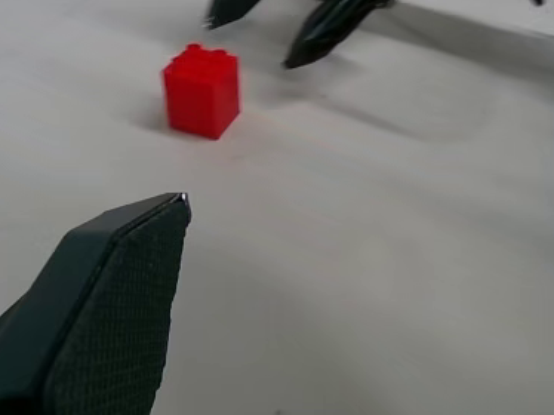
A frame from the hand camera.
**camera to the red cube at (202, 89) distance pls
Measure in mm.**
305 mm.

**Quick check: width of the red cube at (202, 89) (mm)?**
40 mm.

